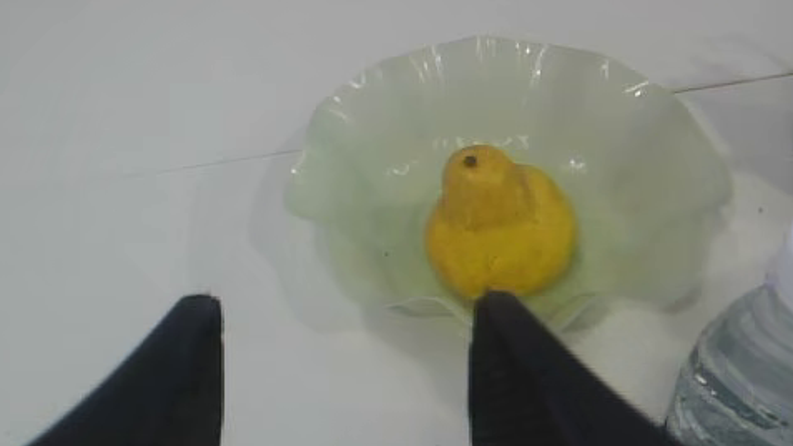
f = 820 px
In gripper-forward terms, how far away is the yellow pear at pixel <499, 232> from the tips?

24cm.

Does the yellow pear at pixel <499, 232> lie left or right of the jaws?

Right.

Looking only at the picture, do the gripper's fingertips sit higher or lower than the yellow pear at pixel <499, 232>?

Lower.

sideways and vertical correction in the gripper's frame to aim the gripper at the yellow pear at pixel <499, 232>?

Right by 8cm, then down by 11cm.

